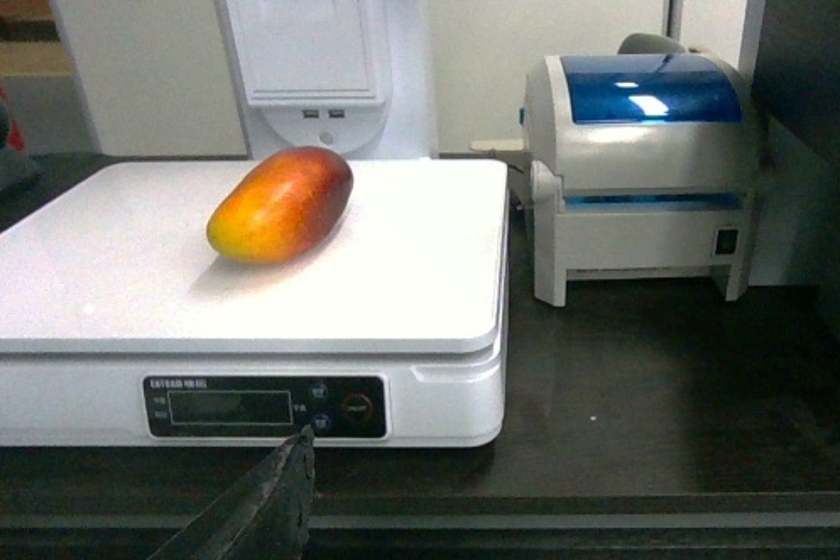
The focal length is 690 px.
the mango measured width (centimetres) = 6
Euclidean the white-and-blue printer @ [646, 141]–the mango @ [289, 203] (centimetres) = 25
